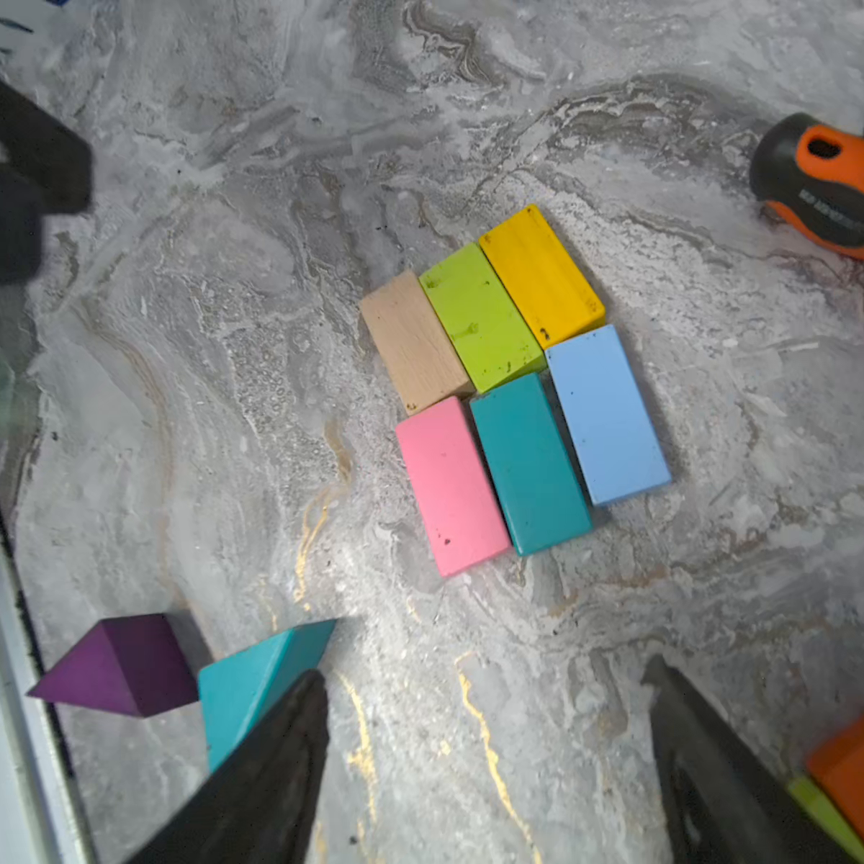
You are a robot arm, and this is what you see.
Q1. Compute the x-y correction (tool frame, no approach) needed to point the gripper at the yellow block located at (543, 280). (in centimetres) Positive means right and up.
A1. [+1.6, +5.6]

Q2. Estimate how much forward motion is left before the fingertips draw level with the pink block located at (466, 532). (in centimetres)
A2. 5.4

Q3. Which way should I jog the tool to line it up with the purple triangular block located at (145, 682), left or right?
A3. left

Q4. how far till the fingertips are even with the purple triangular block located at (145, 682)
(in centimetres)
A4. 5.0

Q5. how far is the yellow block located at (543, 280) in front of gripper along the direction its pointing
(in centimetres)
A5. 9.8

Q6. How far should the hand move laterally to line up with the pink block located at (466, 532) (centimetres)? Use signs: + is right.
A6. -0.8

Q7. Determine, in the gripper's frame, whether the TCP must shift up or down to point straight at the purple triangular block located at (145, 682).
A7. down

